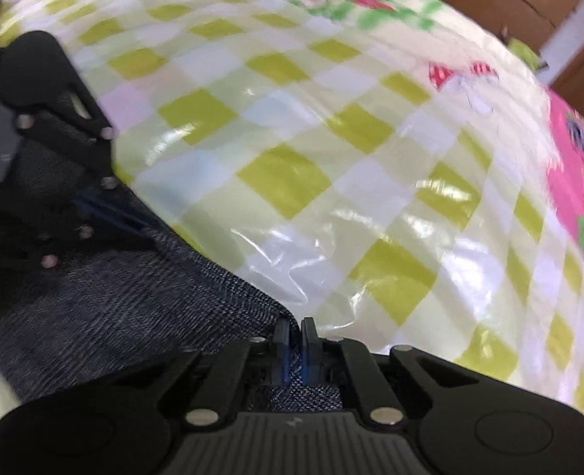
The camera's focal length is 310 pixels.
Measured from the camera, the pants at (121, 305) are 13.6 cm away.
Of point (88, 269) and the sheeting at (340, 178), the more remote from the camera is the sheeting at (340, 178).
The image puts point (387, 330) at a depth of 18.4 cm.
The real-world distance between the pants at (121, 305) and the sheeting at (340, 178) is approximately 17.3 cm.
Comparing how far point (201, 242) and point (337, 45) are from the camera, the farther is point (337, 45).
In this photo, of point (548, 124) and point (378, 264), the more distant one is point (548, 124).
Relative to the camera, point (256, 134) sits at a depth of 23.6 cm.
